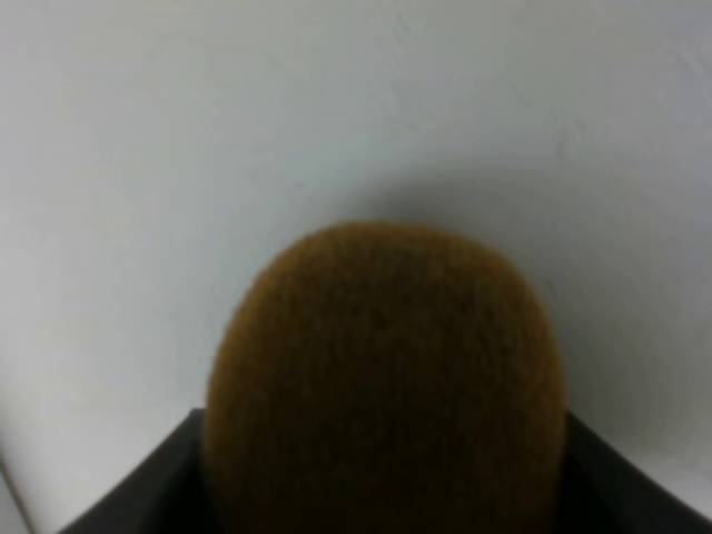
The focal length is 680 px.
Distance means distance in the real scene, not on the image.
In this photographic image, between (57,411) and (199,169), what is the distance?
68mm

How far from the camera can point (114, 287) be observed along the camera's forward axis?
0.152 meters

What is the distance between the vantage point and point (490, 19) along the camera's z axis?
0.418ft

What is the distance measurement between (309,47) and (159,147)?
1.50 inches

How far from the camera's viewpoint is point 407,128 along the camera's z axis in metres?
0.134

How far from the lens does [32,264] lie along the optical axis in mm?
154

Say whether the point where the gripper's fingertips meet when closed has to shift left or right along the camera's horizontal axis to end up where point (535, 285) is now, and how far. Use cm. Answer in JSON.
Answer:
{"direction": "right", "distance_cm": 3.3}

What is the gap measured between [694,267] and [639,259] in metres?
0.010

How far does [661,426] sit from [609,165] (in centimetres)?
5.3

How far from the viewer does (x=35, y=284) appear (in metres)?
0.155

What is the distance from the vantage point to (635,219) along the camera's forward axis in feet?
0.426

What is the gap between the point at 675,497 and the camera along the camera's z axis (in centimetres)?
8.7

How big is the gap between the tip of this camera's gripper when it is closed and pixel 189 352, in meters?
0.052

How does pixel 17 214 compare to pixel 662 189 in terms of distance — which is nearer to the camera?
pixel 662 189

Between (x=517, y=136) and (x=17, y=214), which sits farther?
(x=17, y=214)

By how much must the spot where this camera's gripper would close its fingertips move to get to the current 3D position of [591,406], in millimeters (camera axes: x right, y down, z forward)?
(45, -2, 18)

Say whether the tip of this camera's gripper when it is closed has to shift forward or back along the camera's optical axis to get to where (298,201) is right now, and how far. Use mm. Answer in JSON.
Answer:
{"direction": "forward", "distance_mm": 21}

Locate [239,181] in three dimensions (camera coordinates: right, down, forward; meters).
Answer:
(-0.025, -0.018, 0.142)

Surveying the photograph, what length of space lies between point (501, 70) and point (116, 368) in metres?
0.105

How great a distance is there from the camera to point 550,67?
127 mm

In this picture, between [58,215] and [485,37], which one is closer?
[485,37]

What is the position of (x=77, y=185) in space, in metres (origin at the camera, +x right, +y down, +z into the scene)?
(-0.061, -0.018, 0.149)

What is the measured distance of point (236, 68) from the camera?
13.7 centimetres

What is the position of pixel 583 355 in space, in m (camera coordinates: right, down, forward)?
(0.045, 0.017, 0.137)

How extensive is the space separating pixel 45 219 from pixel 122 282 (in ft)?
0.072
